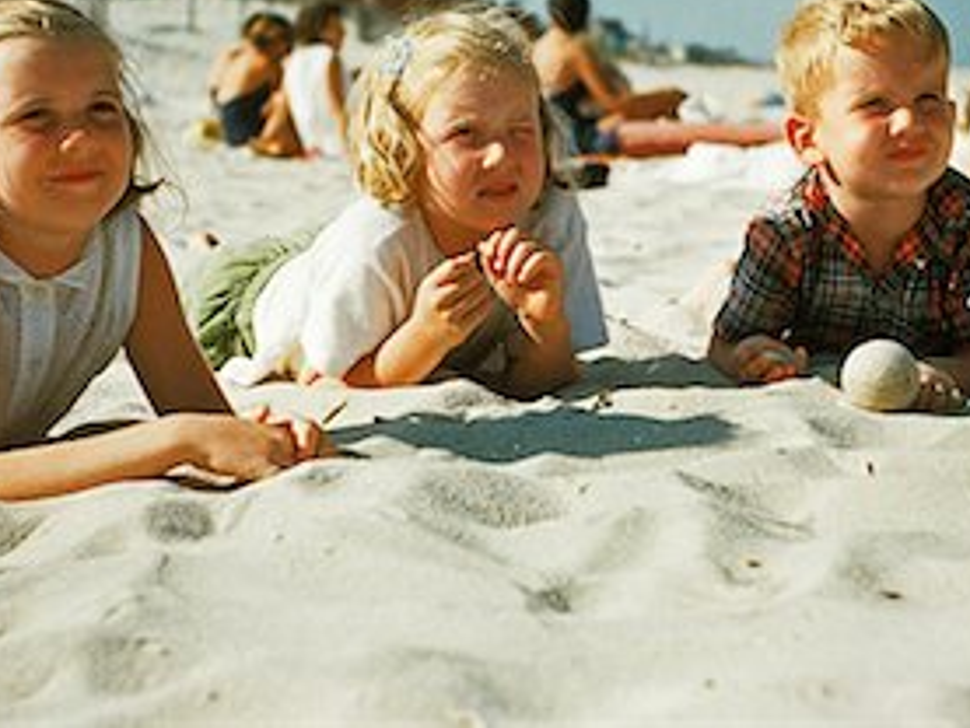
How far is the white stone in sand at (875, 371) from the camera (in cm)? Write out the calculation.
Endpoints: (839, 375), (922, 375)
True span ≈ 17.3 cm
Apparent span = 922 − 839 = 83 px
Focal length ≈ 1580 px
Depth = focal length × true span ÷ apparent span = 1580 × 17.3 ÷ 83 = 329.3 cm
